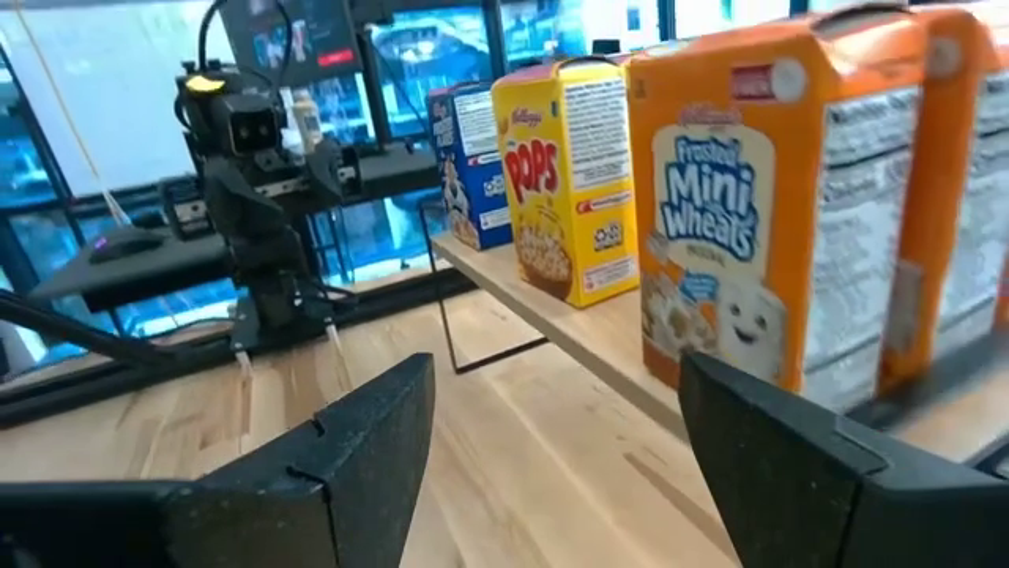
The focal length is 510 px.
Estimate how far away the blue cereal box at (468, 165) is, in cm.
37.8
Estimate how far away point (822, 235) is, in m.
0.129
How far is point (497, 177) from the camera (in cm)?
39.5
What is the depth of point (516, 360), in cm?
53.9
